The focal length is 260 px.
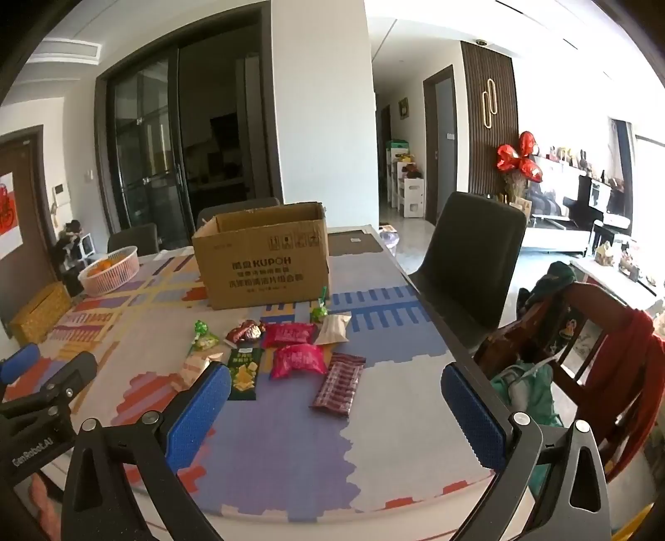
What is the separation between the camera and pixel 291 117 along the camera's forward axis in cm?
124.9

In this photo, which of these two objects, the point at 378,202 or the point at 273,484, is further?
the point at 378,202

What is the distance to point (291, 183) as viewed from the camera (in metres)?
1.45

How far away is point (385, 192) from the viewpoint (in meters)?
4.34

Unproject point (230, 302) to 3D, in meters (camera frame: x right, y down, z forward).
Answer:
(-0.195, 0.029, 0.443)

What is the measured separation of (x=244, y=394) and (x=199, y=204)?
330.5 cm

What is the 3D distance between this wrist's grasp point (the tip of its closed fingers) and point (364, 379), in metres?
0.19

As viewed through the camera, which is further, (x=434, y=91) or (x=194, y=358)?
(x=434, y=91)

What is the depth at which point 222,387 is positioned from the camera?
9.8 centimetres

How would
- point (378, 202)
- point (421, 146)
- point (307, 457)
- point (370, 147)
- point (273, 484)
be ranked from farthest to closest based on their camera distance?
point (421, 146)
point (378, 202)
point (370, 147)
point (307, 457)
point (273, 484)

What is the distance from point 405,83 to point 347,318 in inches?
172.62

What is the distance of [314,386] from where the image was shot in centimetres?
29.3

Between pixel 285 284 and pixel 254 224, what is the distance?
0.561 feet

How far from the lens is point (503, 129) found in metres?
1.82

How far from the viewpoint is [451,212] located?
81.3cm

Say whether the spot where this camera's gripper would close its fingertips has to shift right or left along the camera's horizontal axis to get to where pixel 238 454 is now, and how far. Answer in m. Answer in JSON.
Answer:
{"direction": "left", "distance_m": 0.103}

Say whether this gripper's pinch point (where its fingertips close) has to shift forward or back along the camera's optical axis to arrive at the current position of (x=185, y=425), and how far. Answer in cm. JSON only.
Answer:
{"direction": "back", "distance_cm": 6.5}

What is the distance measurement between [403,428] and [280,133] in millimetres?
1542

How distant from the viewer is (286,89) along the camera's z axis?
1153mm

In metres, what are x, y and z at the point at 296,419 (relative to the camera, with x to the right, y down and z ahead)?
(-0.043, 0.145, 0.253)

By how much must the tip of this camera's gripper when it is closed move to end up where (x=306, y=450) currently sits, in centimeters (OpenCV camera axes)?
(-3.1, 12.7, 8.9)

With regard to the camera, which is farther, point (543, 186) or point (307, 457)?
point (543, 186)

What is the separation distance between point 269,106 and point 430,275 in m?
1.29

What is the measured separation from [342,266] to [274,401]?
36.5cm

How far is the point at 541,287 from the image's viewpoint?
40.5 cm

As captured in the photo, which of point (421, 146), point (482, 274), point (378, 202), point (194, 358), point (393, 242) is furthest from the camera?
point (421, 146)

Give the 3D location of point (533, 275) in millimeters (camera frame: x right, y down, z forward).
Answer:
(1878, -106, 1911)
